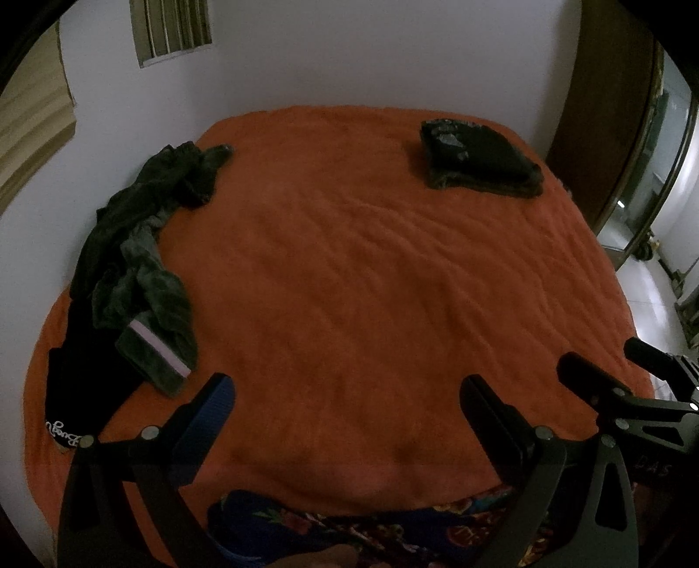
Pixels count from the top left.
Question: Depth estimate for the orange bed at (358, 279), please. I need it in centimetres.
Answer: 44

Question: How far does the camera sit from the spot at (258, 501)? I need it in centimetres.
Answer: 23

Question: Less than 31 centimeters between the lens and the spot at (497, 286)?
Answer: No

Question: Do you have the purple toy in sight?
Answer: No

